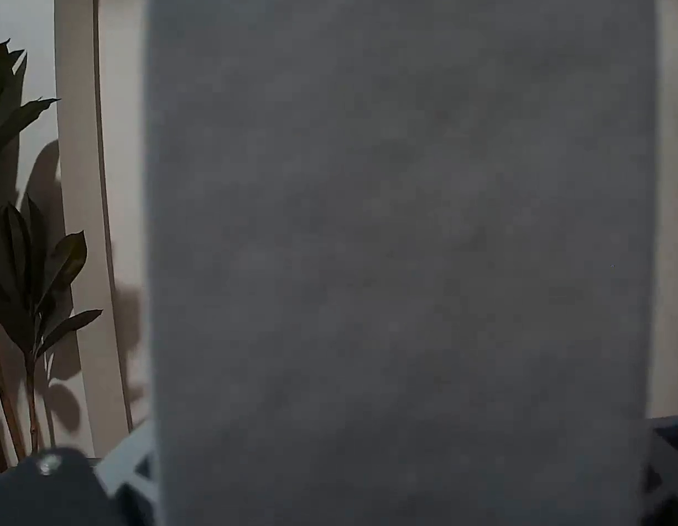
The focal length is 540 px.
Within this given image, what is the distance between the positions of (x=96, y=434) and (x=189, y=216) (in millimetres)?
1635

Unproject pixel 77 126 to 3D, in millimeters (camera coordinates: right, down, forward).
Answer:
(-723, -366, 1465)

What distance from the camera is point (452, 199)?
0.168ft

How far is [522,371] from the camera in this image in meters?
0.05

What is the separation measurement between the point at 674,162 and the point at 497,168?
62.65 inches

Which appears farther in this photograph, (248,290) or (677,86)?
(677,86)

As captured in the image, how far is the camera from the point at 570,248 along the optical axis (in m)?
0.05

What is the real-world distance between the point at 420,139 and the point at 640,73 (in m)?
0.02

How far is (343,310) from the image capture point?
0.05 m

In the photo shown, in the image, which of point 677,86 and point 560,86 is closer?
point 560,86

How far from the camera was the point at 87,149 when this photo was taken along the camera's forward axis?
150.4 cm

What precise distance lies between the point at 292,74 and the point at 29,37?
165.9cm

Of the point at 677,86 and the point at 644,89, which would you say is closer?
the point at 644,89

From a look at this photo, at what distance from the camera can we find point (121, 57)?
1.54 meters

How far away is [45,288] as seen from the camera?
1379mm

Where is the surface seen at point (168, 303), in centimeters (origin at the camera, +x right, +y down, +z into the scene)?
(-1.7, 0.4, 5.5)

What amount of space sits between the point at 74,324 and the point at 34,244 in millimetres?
229

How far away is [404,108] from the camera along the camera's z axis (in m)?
0.05

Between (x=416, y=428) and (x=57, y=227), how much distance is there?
1.55 metres

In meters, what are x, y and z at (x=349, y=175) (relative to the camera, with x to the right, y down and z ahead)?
(0.001, -0.008, 0.052)

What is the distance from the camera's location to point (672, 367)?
1.39 m
